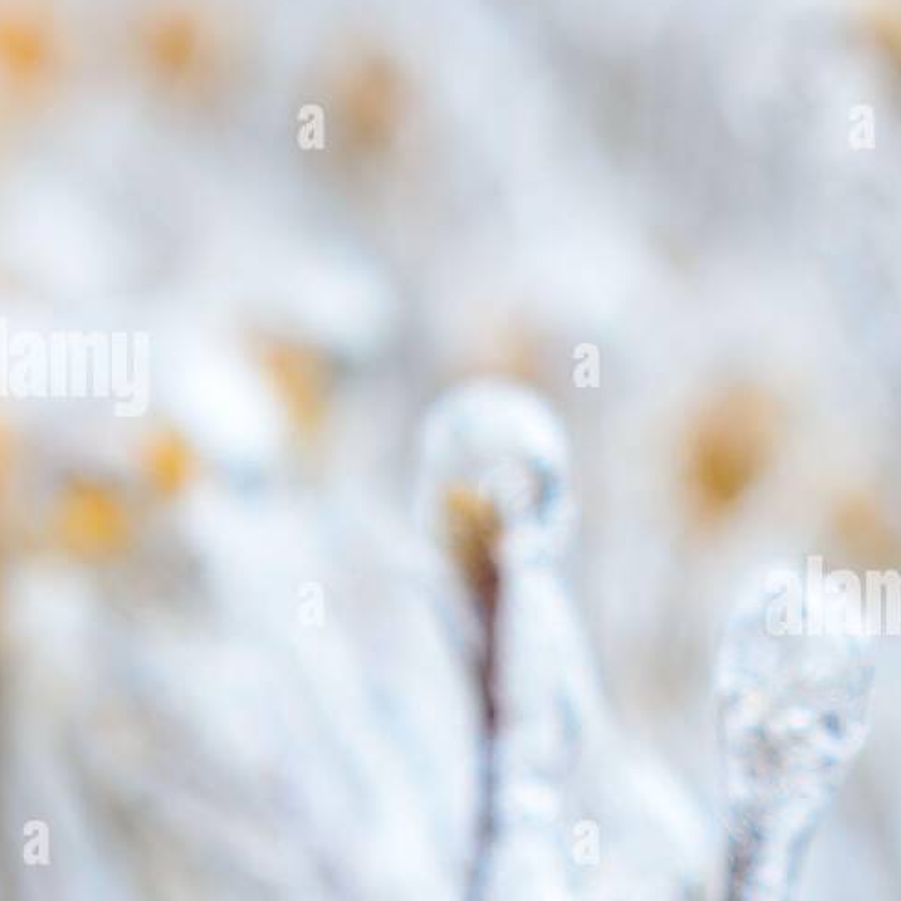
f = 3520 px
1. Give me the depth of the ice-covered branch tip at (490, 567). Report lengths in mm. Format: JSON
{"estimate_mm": 179}
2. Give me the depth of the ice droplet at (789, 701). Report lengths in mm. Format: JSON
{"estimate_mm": 162}
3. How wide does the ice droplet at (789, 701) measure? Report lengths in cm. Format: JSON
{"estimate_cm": 0.7}
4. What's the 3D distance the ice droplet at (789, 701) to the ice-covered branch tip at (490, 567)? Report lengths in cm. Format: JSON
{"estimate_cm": 2.3}
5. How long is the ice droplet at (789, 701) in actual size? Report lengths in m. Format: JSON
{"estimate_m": 0.011}
